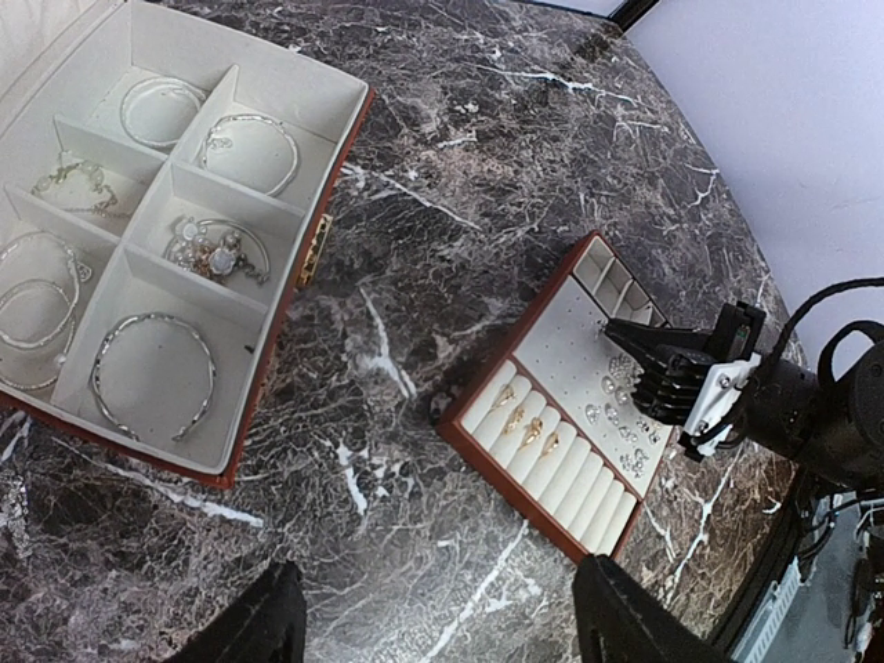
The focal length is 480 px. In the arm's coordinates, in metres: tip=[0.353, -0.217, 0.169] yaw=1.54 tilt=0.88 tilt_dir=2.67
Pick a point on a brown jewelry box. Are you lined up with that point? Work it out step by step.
Brown jewelry box: pixel (452, 428)
Going straight down, the gripper lands at: (300, 534)
Error right in the picture ≈ 0.078 m
Error up in the picture ≈ 0.058 m
Picture right, in the arm's axes = (cos(yaw), sin(yaw)) = (cos(1.54), sin(1.54)) = (0.031, 1.000)
Picture up, in the arm's axes = (-sin(yaw), cos(yaw)) = (-1.000, 0.031)
Move = error right × picture right + error up × picture up = 0.078 × (0.031, 1.000) + 0.058 × (-1.000, 0.031) = (-0.056, 0.080) m
Target = tip + move = (0.353, -0.217) + (-0.056, 0.080) = (0.297, -0.137) m
Length of the move = √((-0.056)² + 0.080²) = 0.098 m
Lined up (within 0.02 m)? 0.098 ≥ 0.02, so no
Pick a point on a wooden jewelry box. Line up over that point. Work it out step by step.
Wooden jewelry box: pixel (547, 424)
Going straight down, the gripper lands at: (300, 534)
Error right in the picture ≈ 0.143 m
Error up in the picture ≈ 0.063 m
Picture right, in the arm's axes = (cos(yaw), sin(yaw)) = (cos(1.54), sin(1.54)) = (0.031, 1.000)
Picture up, in the arm's axes = (-sin(yaw), cos(yaw)) = (-1.000, 0.031)
Move = error right × picture right + error up × picture up = 0.143 × (0.031, 1.000) + 0.063 × (-1.000, 0.031) = (-0.059, 0.145) m
Target = tip + move = (0.353, -0.217) + (-0.059, 0.145) = (0.294, -0.072) m
Length of the move = √((-0.059)² + 0.145²) = 0.157 m
Lined up before the move (within 0.02 m)? 0.157 ≥ 0.02, so no
